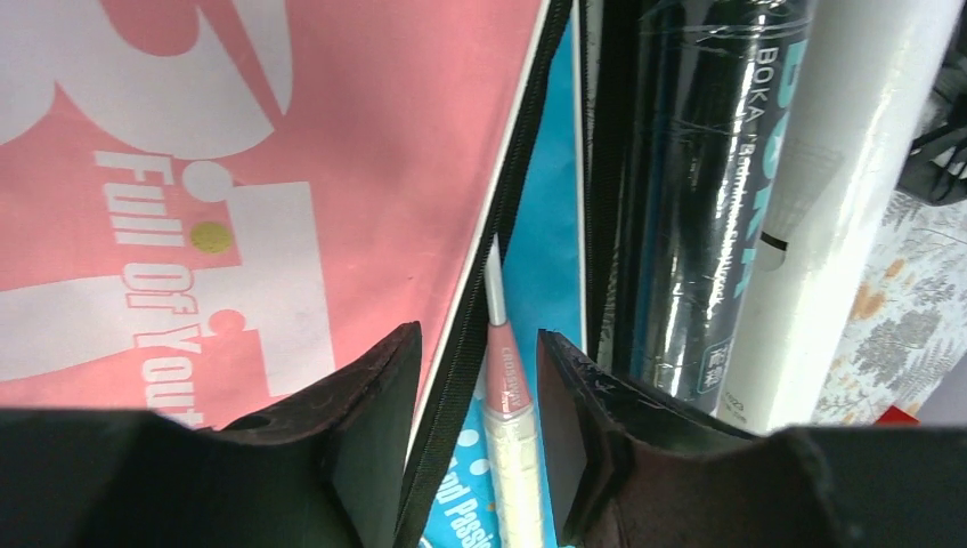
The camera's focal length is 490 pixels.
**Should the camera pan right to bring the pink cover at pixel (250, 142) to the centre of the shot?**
no

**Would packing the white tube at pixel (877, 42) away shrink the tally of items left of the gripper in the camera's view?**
no

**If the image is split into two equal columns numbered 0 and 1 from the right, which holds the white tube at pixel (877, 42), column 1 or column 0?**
column 0

